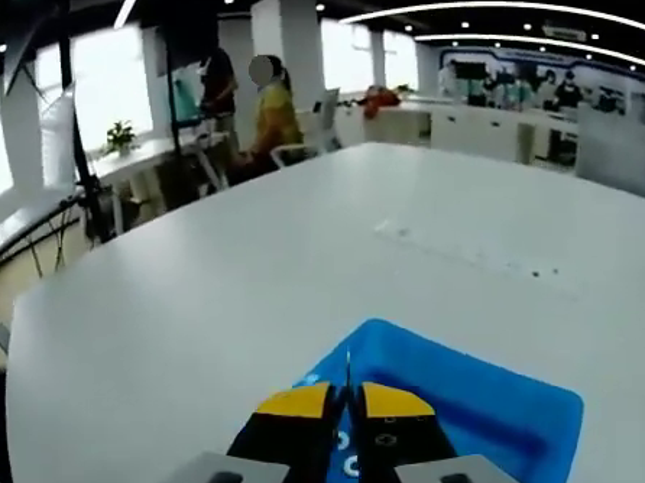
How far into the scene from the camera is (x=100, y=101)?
304.8 cm

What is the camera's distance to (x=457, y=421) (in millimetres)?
173

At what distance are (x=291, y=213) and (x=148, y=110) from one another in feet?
14.355

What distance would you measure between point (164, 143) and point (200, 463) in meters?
2.724

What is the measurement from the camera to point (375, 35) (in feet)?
16.281

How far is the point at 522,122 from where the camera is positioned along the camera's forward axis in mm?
1904

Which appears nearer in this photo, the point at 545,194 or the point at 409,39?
the point at 545,194

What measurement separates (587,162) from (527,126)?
142.4 cm

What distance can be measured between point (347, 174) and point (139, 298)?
1.777ft

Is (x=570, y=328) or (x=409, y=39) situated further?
(x=409, y=39)

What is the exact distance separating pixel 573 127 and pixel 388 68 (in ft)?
14.047

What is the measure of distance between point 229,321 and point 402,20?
6.332 metres

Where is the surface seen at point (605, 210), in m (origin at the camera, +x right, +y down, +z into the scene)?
(0.583, -0.062, 0.429)

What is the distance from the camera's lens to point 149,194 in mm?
2658

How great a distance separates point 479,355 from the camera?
0.746 ft

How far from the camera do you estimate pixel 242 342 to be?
27.9 cm

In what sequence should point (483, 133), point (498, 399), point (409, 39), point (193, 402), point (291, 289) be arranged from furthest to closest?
point (409, 39)
point (483, 133)
point (291, 289)
point (193, 402)
point (498, 399)

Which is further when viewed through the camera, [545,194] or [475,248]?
[545,194]

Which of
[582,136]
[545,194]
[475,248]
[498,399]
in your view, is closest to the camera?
[498,399]

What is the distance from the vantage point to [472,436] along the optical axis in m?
0.161

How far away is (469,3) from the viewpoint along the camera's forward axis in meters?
3.128

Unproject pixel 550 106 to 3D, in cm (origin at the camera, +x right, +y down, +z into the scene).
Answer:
(356.4, -214.3, 348.7)

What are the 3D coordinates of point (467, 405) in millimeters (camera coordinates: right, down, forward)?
(99, 116, 174)
